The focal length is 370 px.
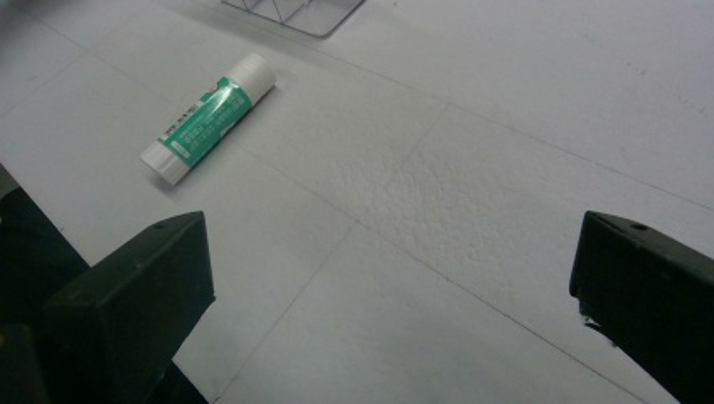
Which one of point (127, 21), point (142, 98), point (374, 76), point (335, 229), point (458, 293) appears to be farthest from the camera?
point (127, 21)

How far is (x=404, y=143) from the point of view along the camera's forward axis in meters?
0.212

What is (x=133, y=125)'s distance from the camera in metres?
0.261

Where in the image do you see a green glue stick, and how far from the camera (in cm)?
(209, 118), 22.0 cm

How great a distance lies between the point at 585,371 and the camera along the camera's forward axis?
145mm

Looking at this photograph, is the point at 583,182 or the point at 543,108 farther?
the point at 543,108

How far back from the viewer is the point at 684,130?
18.6 centimetres

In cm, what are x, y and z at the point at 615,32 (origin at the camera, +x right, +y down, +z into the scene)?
(16.0, -10.4, 22.4)

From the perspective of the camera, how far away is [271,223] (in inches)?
7.98

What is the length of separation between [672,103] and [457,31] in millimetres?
131

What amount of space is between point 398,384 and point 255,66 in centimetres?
19.9

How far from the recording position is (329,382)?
0.524 ft

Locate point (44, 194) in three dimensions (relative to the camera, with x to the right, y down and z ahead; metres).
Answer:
(-0.210, -0.005, 0.245)

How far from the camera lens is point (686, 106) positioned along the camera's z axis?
0.630 feet

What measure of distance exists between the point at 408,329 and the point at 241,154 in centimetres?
14.5

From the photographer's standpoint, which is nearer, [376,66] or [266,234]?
[266,234]

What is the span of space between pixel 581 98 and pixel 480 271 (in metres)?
0.120

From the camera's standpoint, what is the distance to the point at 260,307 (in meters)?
0.181
